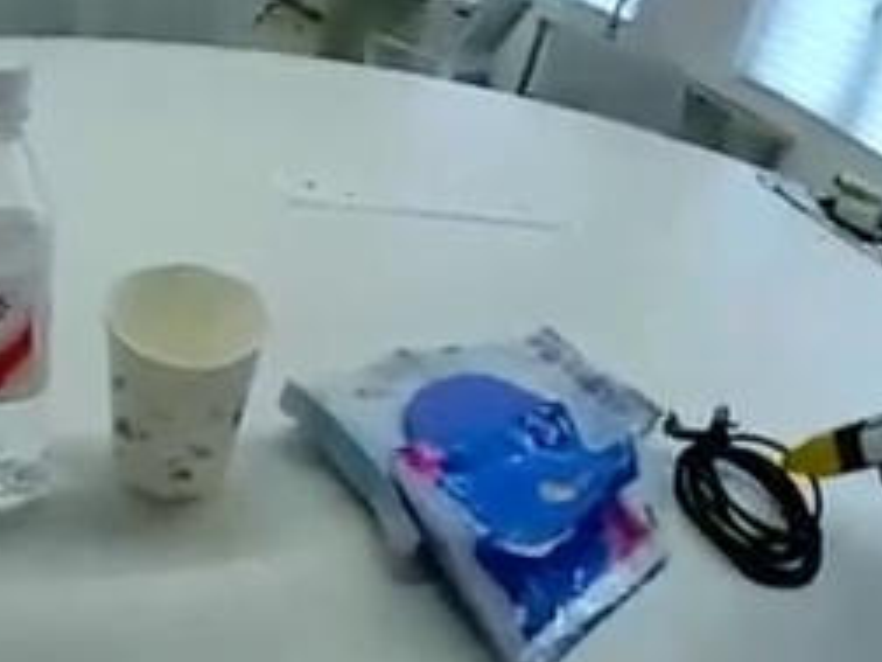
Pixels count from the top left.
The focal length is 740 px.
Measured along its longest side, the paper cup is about 0.094m.
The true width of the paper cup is 0.051m.
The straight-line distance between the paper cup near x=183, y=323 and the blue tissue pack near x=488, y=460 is 0.154m.
